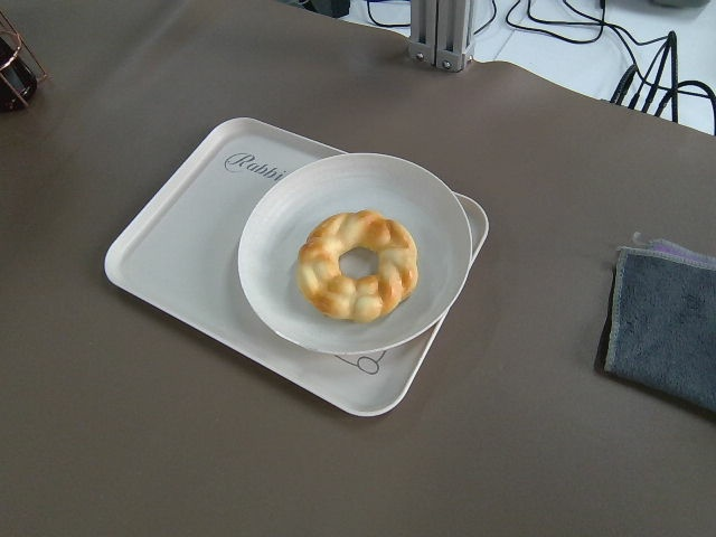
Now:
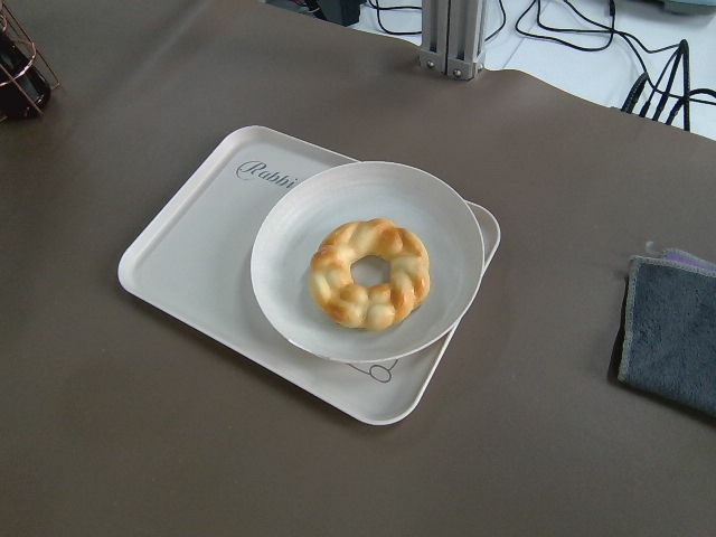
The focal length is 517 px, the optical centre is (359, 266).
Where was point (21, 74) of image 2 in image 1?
[6, 65]
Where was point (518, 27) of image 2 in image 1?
[508, 19]
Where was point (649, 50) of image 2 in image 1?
[638, 43]
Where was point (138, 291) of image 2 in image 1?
[124, 283]
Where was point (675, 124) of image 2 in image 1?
[663, 116]
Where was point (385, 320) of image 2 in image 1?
[373, 311]
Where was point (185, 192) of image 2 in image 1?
[172, 184]
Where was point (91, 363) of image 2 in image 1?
[77, 355]
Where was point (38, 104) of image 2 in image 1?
[24, 96]
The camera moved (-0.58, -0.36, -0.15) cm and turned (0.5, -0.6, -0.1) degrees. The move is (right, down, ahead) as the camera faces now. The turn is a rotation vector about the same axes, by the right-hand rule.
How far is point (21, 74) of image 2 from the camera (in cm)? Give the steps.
Match in image 1: (6, 65)
Lens distortion: small
With the camera's turn undone = (6, 65) rotated by (-0.5, 0.6, 0.1) degrees = (15, 71)
Disparity in x = 15 - 21 = -6 px, too small to triangulate
Depth: about 57.7 cm
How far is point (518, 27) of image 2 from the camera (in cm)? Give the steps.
Match in image 1: (508, 19)
Lens distortion: small
With the camera's turn undone = (508, 19) rotated by (-0.5, 0.6, 0.1) degrees = (514, 24)
Disparity in x = 514 - 518 = -4 px, too small to triangulate
Depth: about 76.7 cm
